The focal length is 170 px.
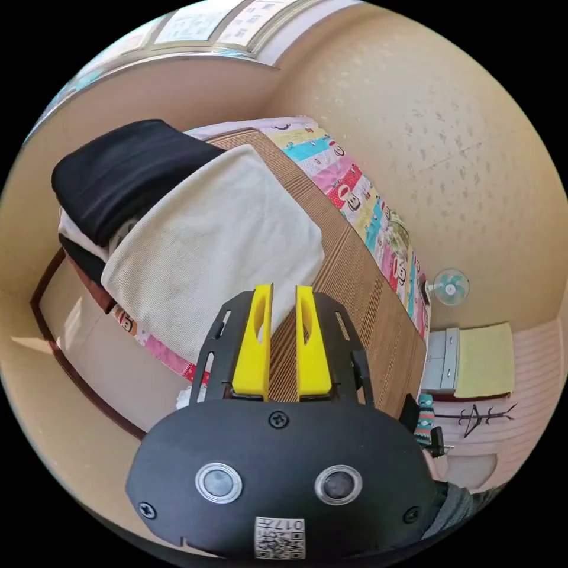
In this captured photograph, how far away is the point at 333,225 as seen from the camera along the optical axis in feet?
2.15

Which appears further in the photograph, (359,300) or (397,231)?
(397,231)

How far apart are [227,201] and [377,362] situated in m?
0.82

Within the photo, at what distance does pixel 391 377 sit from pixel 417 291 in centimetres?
83.3

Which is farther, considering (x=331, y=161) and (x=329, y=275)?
(x=331, y=161)

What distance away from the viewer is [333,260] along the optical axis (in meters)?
0.61

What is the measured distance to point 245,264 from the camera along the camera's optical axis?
0.817 ft

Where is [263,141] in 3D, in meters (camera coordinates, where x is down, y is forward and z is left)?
(-0.655, 0.557, 0.099)

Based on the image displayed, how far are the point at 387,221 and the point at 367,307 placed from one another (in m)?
0.79

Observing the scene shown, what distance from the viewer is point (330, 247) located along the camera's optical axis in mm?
611

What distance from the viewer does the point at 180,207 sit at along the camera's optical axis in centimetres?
20.0

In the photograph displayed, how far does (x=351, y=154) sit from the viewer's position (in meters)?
0.96

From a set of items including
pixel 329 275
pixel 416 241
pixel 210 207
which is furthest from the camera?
pixel 416 241

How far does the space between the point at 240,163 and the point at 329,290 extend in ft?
1.49

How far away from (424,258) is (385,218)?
690mm

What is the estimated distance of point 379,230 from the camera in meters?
0.93

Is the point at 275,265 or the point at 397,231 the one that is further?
the point at 397,231

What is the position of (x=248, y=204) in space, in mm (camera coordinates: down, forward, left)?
(-142, 253, 62)

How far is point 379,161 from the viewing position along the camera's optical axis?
89.0 cm

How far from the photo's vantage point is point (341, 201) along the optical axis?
73.9 centimetres

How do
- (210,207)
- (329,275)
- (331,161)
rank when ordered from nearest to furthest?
(210,207)
(329,275)
(331,161)

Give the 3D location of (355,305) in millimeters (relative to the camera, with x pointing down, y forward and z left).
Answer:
(66, 633, -282)

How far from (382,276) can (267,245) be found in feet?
2.59
